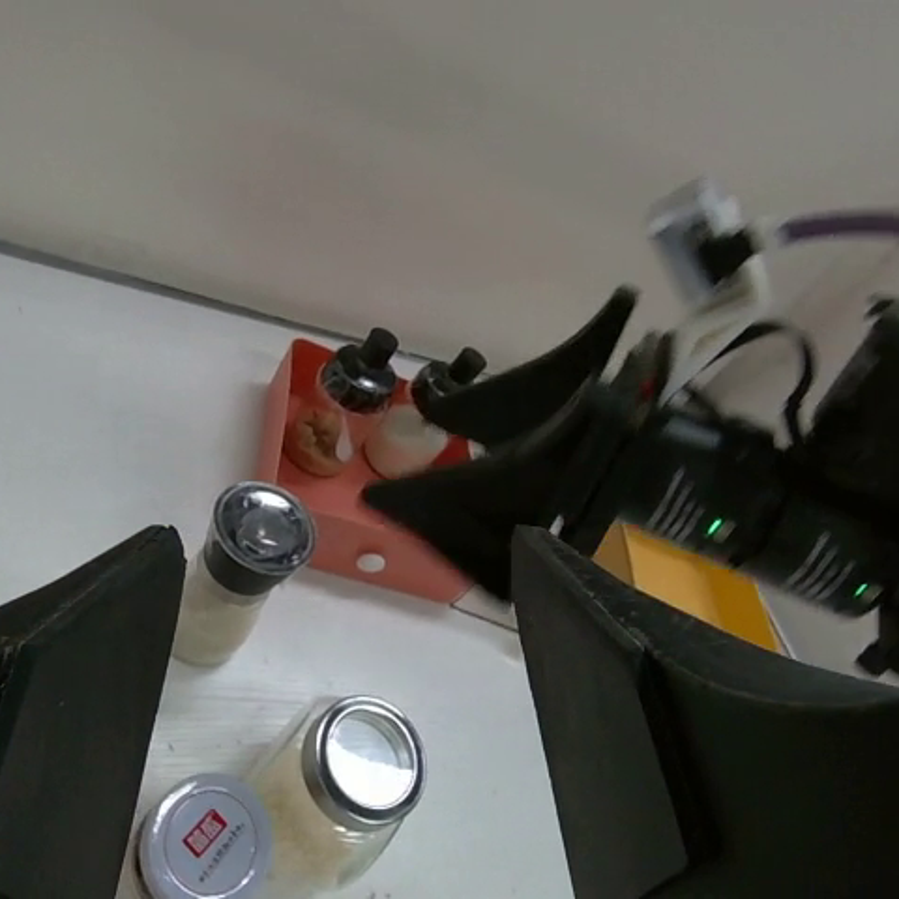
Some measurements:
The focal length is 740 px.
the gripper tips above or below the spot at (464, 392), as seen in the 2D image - below
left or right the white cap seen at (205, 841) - left
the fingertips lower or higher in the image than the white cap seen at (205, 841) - higher
